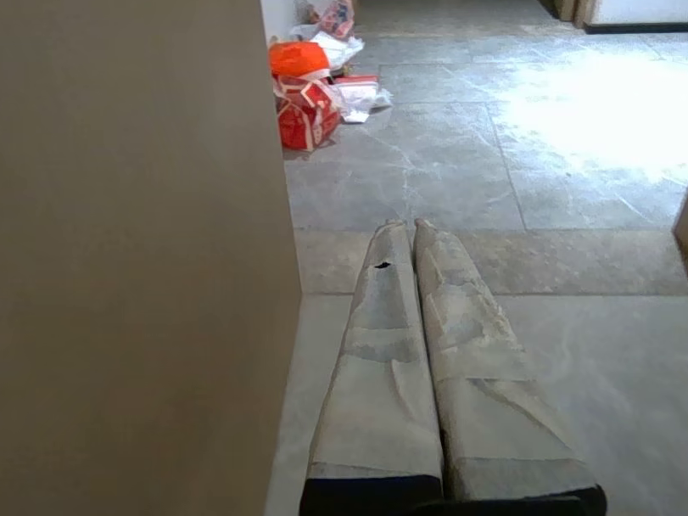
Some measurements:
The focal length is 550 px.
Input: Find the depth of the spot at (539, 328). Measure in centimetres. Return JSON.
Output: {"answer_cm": 114.4}
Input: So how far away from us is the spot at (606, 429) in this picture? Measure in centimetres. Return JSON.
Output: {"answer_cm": 95.0}
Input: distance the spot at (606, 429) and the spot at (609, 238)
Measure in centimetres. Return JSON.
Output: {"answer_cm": 58.5}
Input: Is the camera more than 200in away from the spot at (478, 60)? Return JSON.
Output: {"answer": false}
